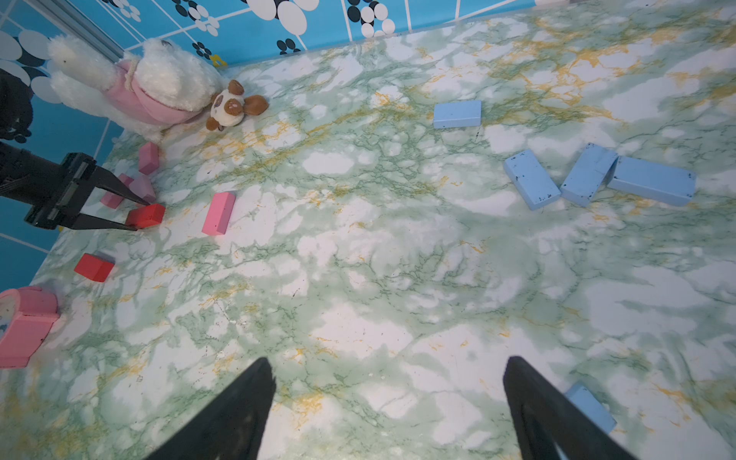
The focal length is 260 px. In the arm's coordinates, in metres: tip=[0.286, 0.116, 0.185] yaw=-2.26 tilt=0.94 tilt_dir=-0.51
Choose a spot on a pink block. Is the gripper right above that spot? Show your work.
Pink block: at (220, 208)
Going straight down, the gripper lands at: (425, 365)
Gap right in the image ≈ -0.287 m
Gap up in the image ≈ 0.190 m
Image right, in the arm's axes = (cos(yaw), sin(yaw)) = (cos(-2.26), sin(-2.26)) = (-0.636, -0.772)
Image up, in the arm's axes = (-sin(yaw), cos(yaw)) = (0.772, -0.636)
Move = gap right * image right + gap up * image up = -0.287 * (-0.636, -0.772) + 0.190 * (0.772, -0.636) = (0.329, 0.101) m
Target = tip + move = (0.286, 0.116) + (0.329, 0.101) = (0.615, 0.217) m
Length of the move = sqrt(0.329^2 + 0.101^2) = 0.344 m
Lined up (within 0.02 m)? 0.344 >= 0.02, so no
